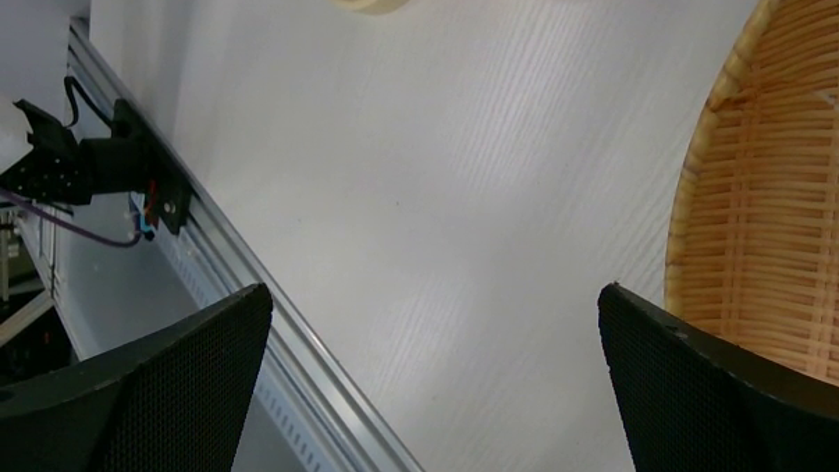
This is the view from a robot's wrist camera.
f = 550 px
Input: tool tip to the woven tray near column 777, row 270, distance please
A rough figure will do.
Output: 0.15 m
